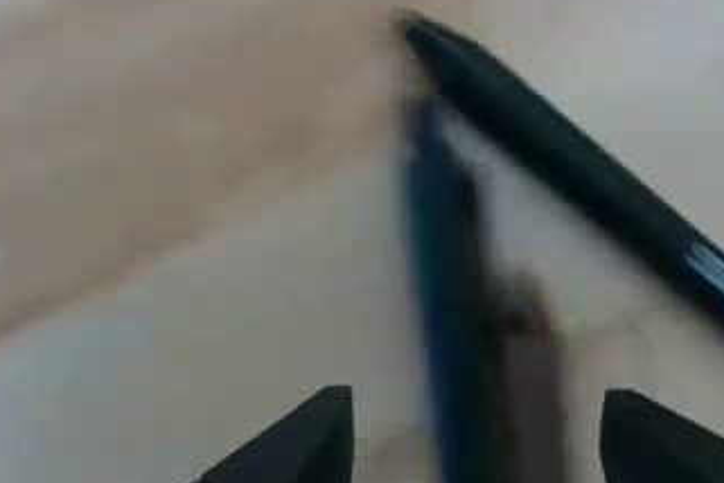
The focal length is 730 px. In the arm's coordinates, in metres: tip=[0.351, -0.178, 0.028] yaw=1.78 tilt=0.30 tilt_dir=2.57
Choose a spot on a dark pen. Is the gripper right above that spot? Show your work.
Dark pen: pixel (463, 398)
Going straight down, the gripper lands at: (454, 395)
Gap right in the image ≈ 0.002 m
Gap up in the image ≈ 0.000 m
Image right, in the arm's axes = (cos(yaw), sin(yaw)) = (cos(1.78), sin(1.78)) = (-0.208, 0.978)
Image up, in the arm's axes = (-sin(yaw), cos(yaw)) = (-0.978, -0.208)
Move = gap right × image right + gap up × image up = 0.002 × (-0.208, 0.978) + 0.000 × (-0.978, -0.208) = (0.000, 0.002) m
Target = tip + move = (0.351, -0.178) + (0.000, 0.002) = (0.351, -0.176) m
Length of the move = √(0.000² + 0.002²) = 0.002 m
Lined up (within 0.02 m)? 0.002 < 0.02, so yes
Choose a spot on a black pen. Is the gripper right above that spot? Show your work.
Black pen: pixel (677, 265)
Going straight down, the gripper lands at: (454, 395)
Gap right in the image ≈ 0.038 m
Gap up in the image ≈ 0.022 m
Image right, in the arm's axes = (cos(yaw), sin(yaw)) = (cos(1.78), sin(1.78)) = (-0.208, 0.978)
Image up, in the arm's axes = (-sin(yaw), cos(yaw)) = (-0.978, -0.208)
Move = gap right × image right + gap up × image up = 0.038 × (-0.208, 0.978) + 0.022 × (-0.978, -0.208) = (-0.029, 0.033) m
Target = tip + move = (0.351, -0.178) + (-0.029, 0.033) = (0.322, -0.145) m
Length of the move = √((-0.029)² + 0.033²) = 0.044 m
Lined up (within 0.02 m)? 0.044 ≥ 0.02, so no
